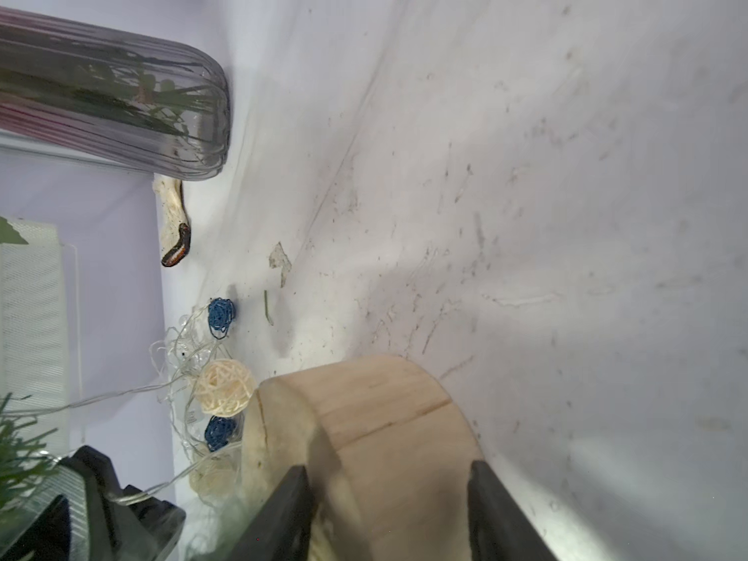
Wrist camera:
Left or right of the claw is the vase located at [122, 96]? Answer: left
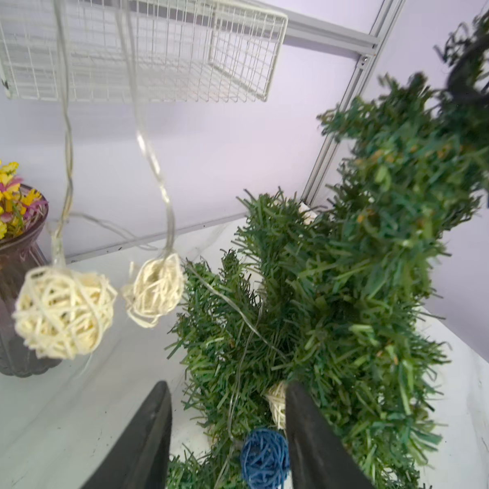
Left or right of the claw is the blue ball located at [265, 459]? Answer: right
